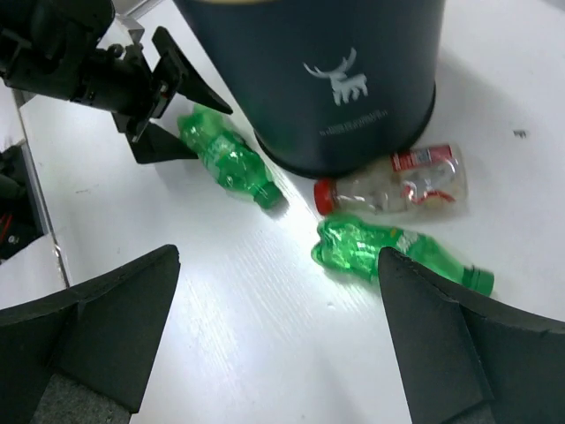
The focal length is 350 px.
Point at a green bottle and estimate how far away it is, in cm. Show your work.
Position in the image: (234, 165)
Endpoints: (211, 174), (245, 145)
Size in pixels = √((245 - 211)² + (174 - 145)²) = 45 px
True size ≈ 5.6 cm
Depth = focal length × true size / size in pixels = 350 × 5.6 / 45 = 43.6 cm
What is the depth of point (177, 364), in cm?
38.3
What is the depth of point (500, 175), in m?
0.360
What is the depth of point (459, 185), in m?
0.321
